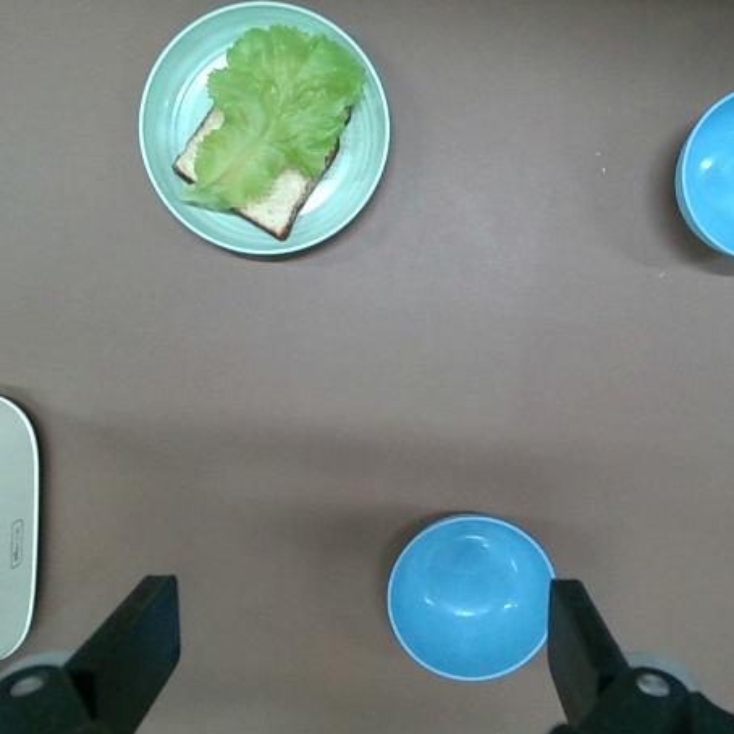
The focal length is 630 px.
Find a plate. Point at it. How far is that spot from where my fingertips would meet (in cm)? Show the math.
Where the fingertips would meet: at (366, 593), depth ≈ 16.4 cm
Plate: at (177, 102), depth ≈ 49.8 cm
Ahead = object depth - fingertip depth = 49.8 - 16.4 = 33.4 cm
Right of the fingertips ≈ -17.3 cm
Down from the fingertips ≈ -26.5 cm
Distance = √(ahead² + right² + down²) = √(33.4² + (-17.3)² + (-26.5)²) = 46.0 cm
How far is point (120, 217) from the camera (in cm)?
51.6
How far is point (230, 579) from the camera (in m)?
0.542
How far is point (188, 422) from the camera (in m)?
0.531
